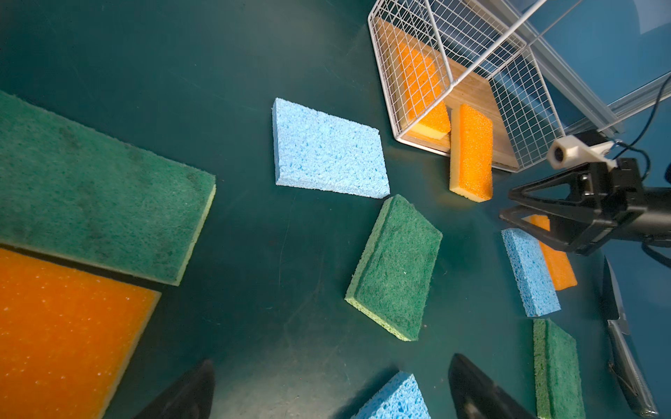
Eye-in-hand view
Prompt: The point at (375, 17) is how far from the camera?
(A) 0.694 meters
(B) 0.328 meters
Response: (B)

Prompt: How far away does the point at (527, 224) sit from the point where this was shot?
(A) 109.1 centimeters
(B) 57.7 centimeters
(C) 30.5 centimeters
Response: (C)

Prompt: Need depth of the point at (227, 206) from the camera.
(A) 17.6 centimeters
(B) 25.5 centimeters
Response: (A)

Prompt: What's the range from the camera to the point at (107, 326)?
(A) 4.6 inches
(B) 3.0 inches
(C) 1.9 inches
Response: (A)

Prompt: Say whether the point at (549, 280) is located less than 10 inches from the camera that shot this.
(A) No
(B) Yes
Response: (A)

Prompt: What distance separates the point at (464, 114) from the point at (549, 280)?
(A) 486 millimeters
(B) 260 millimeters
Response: (B)

